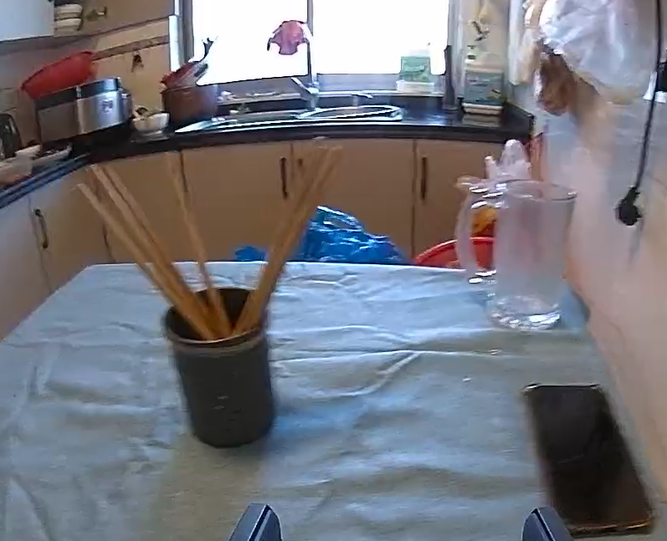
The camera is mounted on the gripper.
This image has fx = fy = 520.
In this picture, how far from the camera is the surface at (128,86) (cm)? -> 208.3 cm
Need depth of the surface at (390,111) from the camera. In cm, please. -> 172.6 cm
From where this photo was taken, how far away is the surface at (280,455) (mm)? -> 376 mm
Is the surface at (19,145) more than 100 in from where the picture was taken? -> no
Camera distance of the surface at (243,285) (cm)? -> 66.3 cm
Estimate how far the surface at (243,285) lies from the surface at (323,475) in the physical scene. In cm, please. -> 35.2 cm
